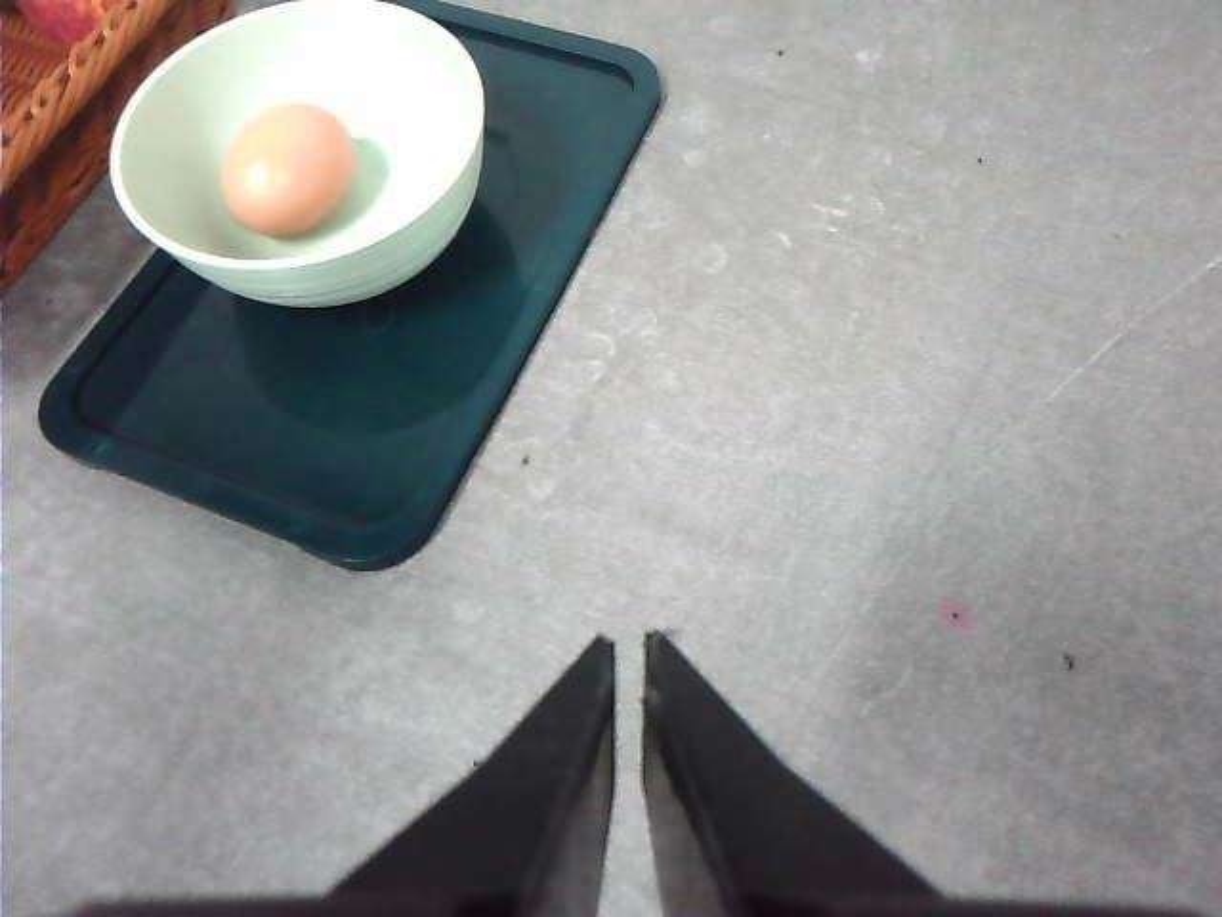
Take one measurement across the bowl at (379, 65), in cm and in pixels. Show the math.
Real span ≈ 12.1 cm
Edge pixels: (111, 153), (482, 153)
Span in pixels = 482 − 111 = 371 px
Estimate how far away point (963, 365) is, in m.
0.332
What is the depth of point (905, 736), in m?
0.274
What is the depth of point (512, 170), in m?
0.378
